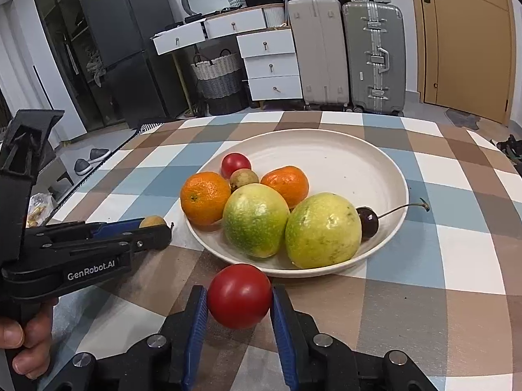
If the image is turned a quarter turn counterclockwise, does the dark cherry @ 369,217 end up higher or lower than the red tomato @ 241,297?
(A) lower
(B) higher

B

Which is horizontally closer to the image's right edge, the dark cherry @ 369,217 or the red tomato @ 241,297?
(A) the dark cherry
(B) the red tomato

A

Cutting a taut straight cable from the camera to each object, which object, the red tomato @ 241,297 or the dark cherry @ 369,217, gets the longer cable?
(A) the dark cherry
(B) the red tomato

A

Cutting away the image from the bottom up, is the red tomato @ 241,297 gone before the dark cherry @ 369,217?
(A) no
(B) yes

B

